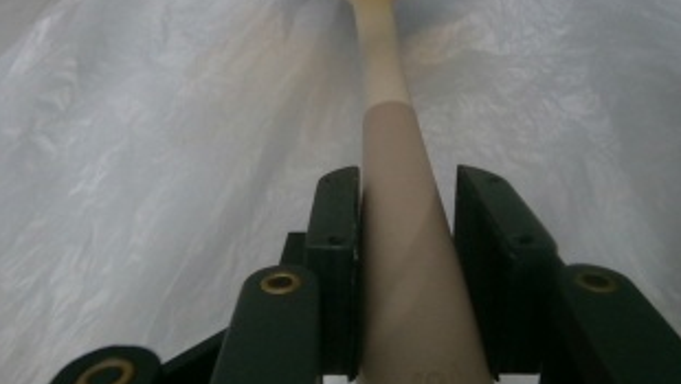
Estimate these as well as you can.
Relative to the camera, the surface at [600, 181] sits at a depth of 19.0 centimeters.
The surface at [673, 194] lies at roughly 18.6 centimeters from the camera.
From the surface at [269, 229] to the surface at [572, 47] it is 17.5 centimeters.
